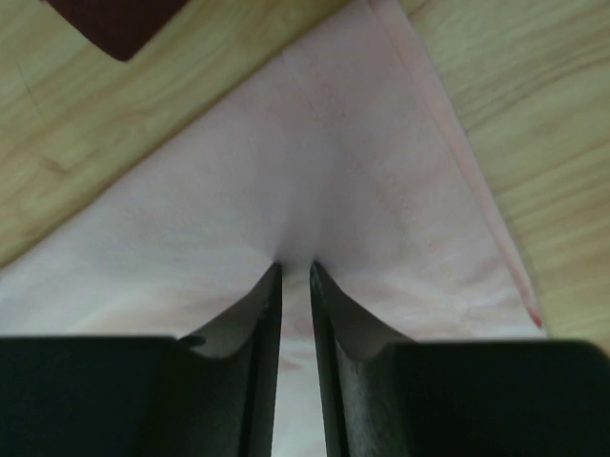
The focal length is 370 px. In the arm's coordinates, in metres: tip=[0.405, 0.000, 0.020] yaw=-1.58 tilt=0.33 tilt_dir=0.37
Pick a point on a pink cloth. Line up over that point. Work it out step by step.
Pink cloth: at (335, 159)
Where the gripper would land: (298, 275)
Gap right in the picture ≈ 0.013 m
Gap up in the picture ≈ 0.051 m
Picture right, in the arm's axes = (cos(yaw), sin(yaw)) = (cos(-1.58), sin(-1.58)) = (-0.009, -1.000)
Picture up, in the arm's axes = (-sin(yaw), cos(yaw)) = (1.000, -0.009)
Move = gap right · picture right + gap up · picture up = 0.013 · (-0.009, -1.000) + 0.051 · (1.000, -0.009) = (0.051, -0.013) m
New position = tip + move = (0.405, 0.000) + (0.051, -0.013) = (0.456, -0.013) m
Distance to move = √(0.051² + (-0.013)²) = 0.053 m
Lined up before the move (within 0.02 m)? 0.053 ≥ 0.02, so no
